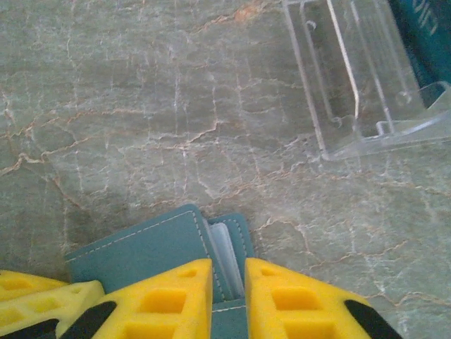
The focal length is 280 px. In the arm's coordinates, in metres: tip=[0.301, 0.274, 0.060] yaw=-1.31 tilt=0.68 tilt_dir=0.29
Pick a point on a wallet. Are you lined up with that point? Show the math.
Wallet: pixel (176, 238)
Where the gripper would land if lowered straight down: (230, 260)
Gap right in the image ≈ -0.025 m
Gap up in the image ≈ 0.010 m
Image right, in the arm's axes = (cos(yaw), sin(yaw)) = (cos(-1.31), sin(-1.31)) = (0.258, -0.966)
Image up, in the arm's axes = (-sin(yaw), cos(yaw)) = (0.966, 0.258)
Move = gap right * image right + gap up * image up = -0.025 * (0.258, -0.966) + 0.010 * (0.966, 0.258) = (0.003, 0.027) m
Goal = tip + move = (0.301, 0.274) + (0.003, 0.027) = (0.304, 0.301) m
Distance to move = sqrt(0.003^2 + 0.027^2) = 0.027 m
Lined up (within 0.02 m)? 0.027 >= 0.02, so no
